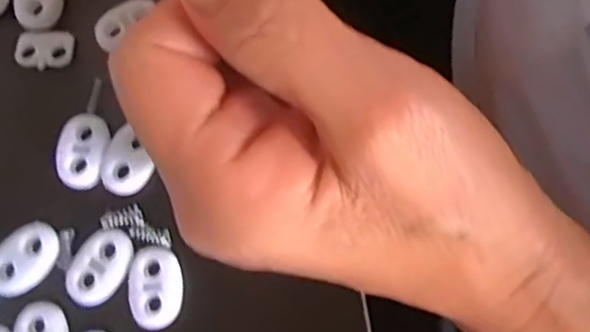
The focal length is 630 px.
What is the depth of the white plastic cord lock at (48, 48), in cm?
21.3
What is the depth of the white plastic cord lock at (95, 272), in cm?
19.3
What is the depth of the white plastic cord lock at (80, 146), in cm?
20.1
